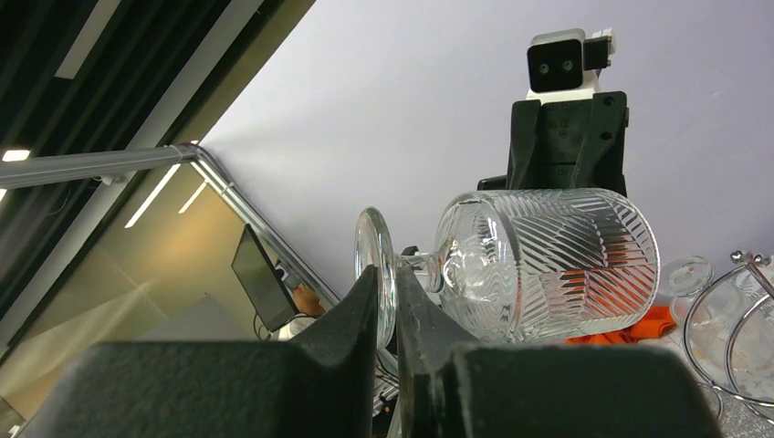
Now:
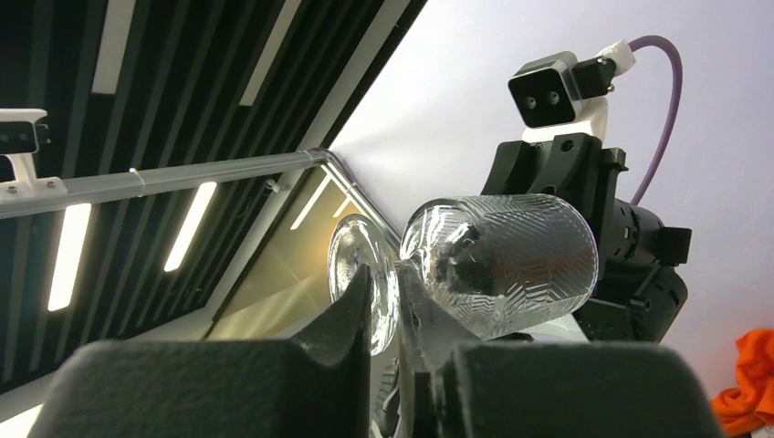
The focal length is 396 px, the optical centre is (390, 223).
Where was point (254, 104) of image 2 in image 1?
[75, 80]
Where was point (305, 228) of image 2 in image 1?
[145, 226]
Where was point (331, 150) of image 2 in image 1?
[202, 145]
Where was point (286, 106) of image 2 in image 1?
[121, 84]
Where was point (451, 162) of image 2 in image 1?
[338, 166]
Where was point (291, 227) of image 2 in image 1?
[126, 225]
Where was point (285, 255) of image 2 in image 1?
[119, 257]
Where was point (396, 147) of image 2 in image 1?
[280, 147]
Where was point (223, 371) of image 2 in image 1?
on the gripper
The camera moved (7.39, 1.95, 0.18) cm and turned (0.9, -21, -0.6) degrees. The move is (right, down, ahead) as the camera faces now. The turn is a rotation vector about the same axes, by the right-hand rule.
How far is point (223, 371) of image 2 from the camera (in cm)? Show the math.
Match in image 1: it moves with the camera, so can't triangulate
Estimated depth ≈ 3.2 cm
